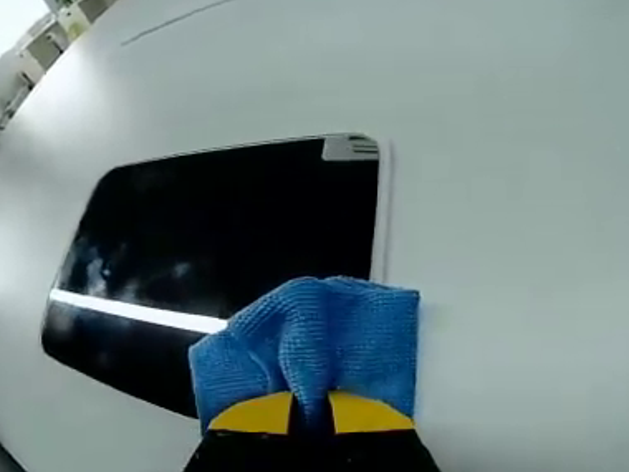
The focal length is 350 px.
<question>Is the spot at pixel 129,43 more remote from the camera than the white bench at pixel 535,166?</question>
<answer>yep</answer>
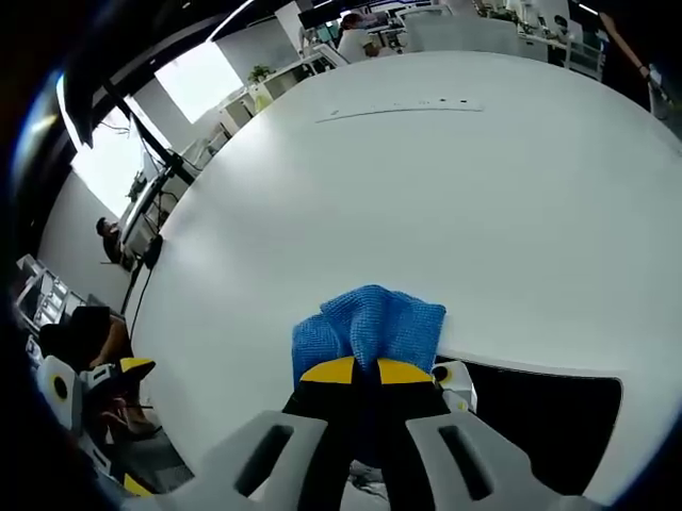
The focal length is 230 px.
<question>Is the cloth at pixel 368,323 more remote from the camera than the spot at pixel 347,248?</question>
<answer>nope</answer>
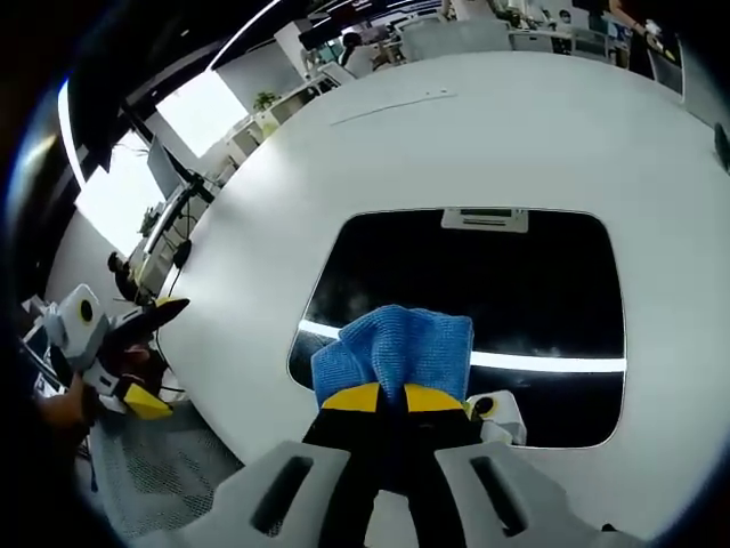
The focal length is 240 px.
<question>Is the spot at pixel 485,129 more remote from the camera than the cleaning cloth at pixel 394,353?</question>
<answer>yep</answer>
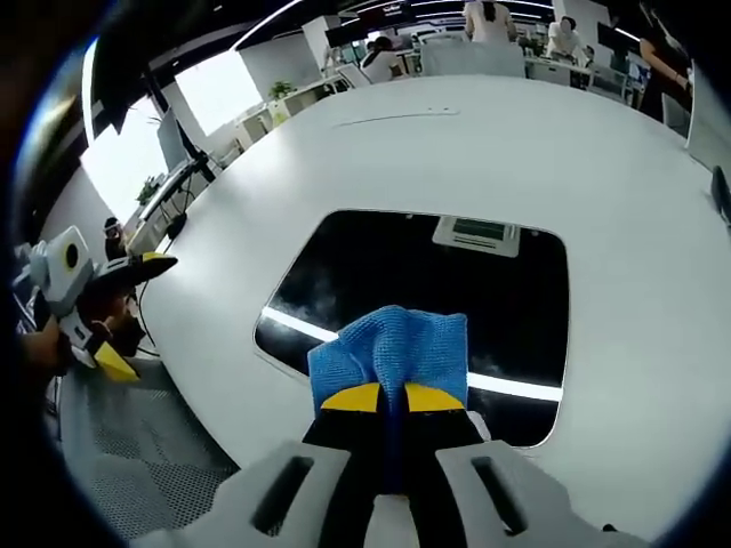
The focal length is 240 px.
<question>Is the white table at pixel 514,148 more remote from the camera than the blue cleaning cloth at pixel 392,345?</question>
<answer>yep</answer>
